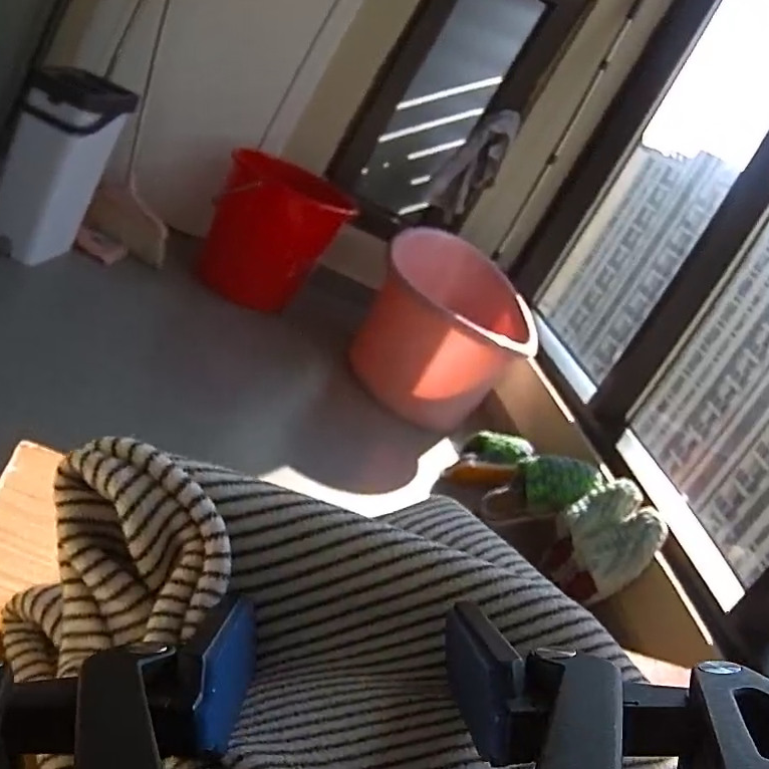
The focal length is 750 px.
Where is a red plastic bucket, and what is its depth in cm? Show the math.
Location: (279, 217)
Opposite edges: (216, 209), (316, 259)
Span in pixels = √((316 − 216)² + (259 − 209)²) = 112 px
True span ≈ 27.5 cm
Depth = focal length × true span / span in pixels = 750 × 27.5 / 112 = 184.2 cm
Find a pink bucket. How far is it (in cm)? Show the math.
Location: (446, 325)
Opposite edges: (386, 282), (492, 388)
Span in pixels = √((492 − 386)² + (388 − 282)²) = 150 px
True span ≈ 34.5 cm
Depth = focal length × true span / span in pixels = 750 × 34.5 / 150 = 172.5 cm
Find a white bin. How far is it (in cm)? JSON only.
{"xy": [72, 112], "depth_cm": 128.1}
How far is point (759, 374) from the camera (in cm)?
133.9
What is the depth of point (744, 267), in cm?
144.5
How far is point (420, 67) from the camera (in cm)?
188.4
